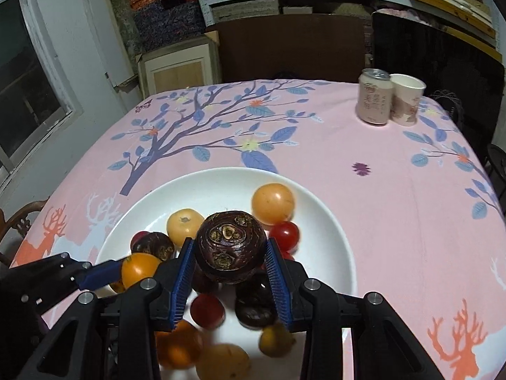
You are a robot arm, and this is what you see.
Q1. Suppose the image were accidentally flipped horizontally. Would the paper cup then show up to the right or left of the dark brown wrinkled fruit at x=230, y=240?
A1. left

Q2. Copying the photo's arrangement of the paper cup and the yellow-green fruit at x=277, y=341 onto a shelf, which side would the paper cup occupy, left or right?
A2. right

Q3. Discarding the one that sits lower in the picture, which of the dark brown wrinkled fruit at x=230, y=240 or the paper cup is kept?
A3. the paper cup

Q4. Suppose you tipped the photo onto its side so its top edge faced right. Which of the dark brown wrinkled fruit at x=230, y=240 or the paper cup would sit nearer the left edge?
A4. the dark brown wrinkled fruit

